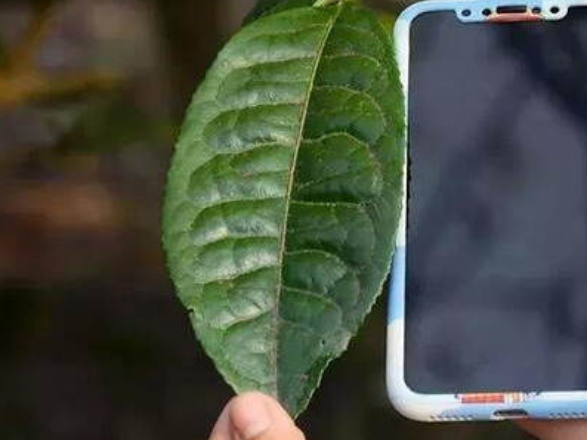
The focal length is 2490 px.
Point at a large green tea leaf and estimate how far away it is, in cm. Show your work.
Location: (289, 194)
Endpoints: (256, 386), (318, 8)
Apparent size = √((318 - 256)² + (386 - 8)²) = 383 px
Actual size ≈ 11.2 cm
Depth = focal length · actual size / apparent size = 2490 · 11.2 / 383 = 72.8 cm
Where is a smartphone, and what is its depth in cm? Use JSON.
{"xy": [513, 211], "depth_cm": 91.8}
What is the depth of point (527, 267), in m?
0.91
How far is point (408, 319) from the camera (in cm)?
90.4
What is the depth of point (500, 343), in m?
0.90
